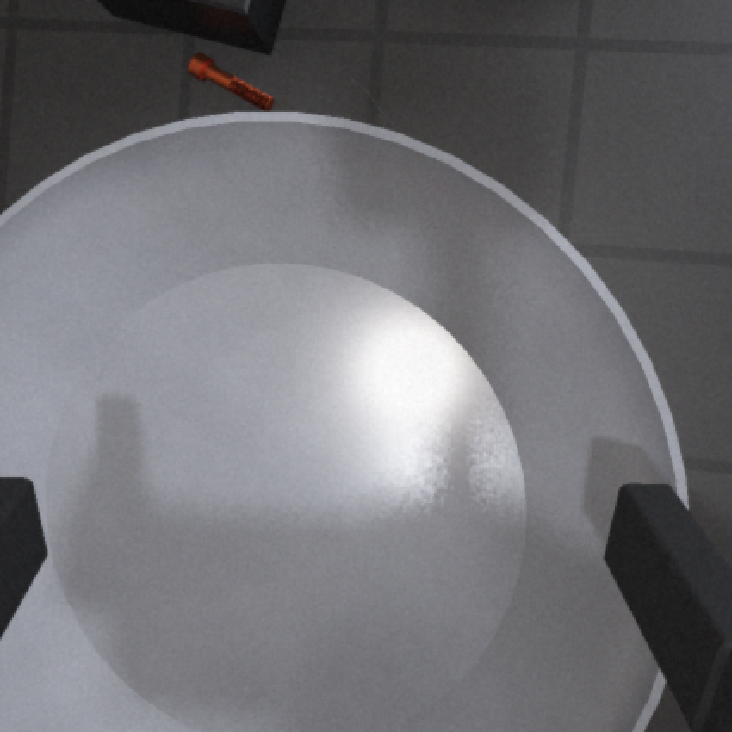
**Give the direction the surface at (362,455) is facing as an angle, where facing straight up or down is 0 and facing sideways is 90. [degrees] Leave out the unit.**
0

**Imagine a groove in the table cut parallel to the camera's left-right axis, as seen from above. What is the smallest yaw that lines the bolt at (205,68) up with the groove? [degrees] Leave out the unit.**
30

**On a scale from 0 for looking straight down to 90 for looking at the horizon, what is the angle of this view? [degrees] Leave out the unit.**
6

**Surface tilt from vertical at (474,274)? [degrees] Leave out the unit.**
57

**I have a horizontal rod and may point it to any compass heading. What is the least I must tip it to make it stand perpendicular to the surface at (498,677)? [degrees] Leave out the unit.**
61

